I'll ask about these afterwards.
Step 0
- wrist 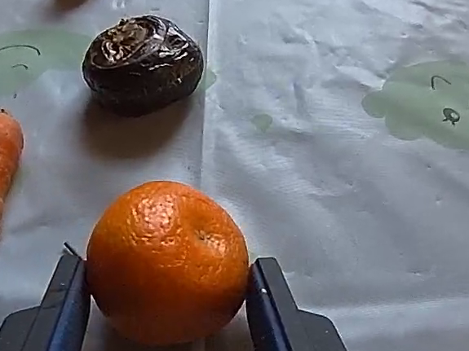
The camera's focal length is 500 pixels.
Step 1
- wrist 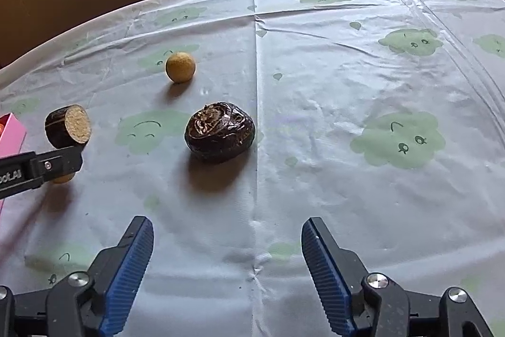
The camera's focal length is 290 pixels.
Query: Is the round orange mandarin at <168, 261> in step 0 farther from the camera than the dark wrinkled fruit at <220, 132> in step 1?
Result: nope
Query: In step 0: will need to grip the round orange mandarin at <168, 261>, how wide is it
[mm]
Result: 38
